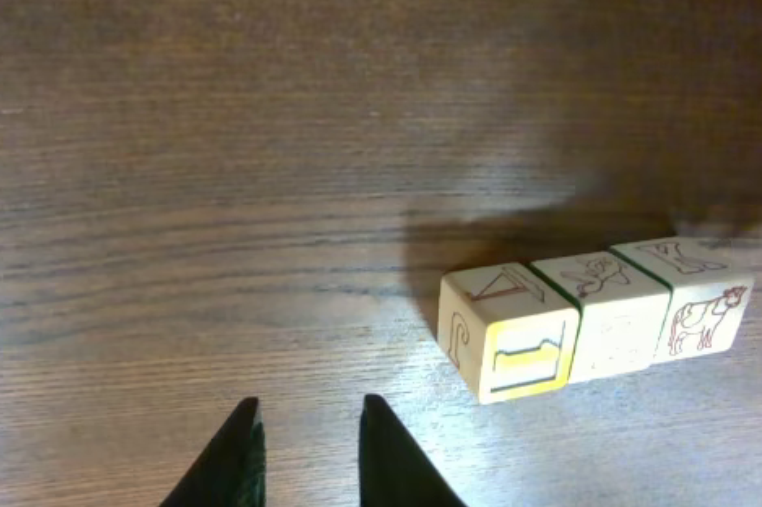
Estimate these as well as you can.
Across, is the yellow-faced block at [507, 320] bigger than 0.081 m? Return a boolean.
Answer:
false
